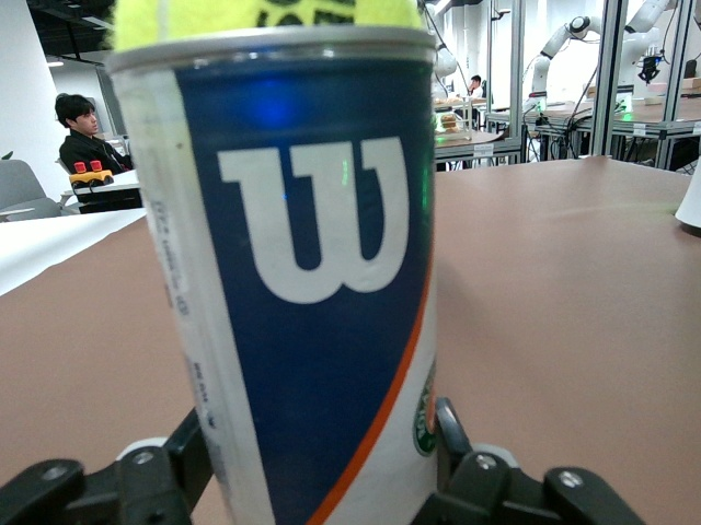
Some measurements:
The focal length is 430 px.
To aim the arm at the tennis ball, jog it 0.03 m to the left and 0.11 m up.
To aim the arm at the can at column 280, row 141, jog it 0.00 m to the left and 0.09 m up.
